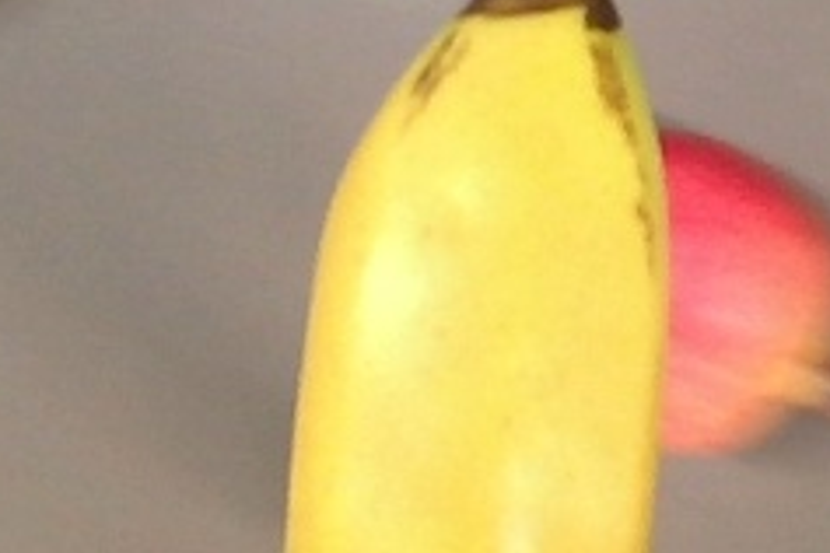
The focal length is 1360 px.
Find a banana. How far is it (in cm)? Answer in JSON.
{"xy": [485, 358], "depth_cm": 12.2}
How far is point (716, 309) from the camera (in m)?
0.30
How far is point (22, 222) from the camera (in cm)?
41.2
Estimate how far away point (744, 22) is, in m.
0.36
